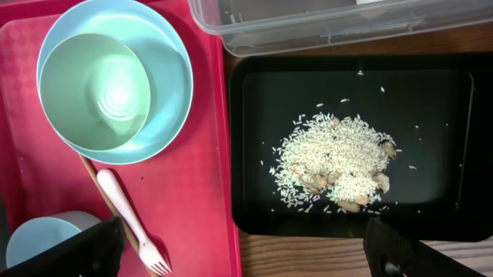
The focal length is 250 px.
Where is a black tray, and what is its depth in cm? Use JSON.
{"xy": [435, 98], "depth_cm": 27.0}
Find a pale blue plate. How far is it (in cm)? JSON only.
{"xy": [124, 19], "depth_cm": 27.8}
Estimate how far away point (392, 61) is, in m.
0.262
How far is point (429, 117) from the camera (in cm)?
27.3
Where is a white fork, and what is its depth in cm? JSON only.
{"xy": [149, 255], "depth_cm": 31.5}
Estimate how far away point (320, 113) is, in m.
0.282
